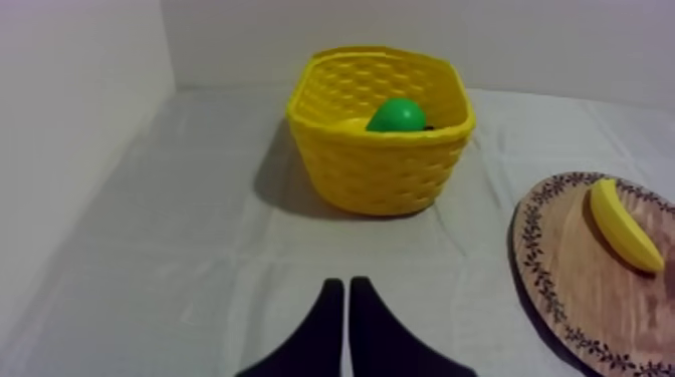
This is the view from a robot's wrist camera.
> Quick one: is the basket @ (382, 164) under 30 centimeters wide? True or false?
true
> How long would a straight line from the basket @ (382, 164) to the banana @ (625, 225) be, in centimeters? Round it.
Just about 28 centimeters.
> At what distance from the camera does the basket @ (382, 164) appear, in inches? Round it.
It's 14 inches away.
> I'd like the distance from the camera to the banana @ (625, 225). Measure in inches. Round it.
About 13 inches from the camera.
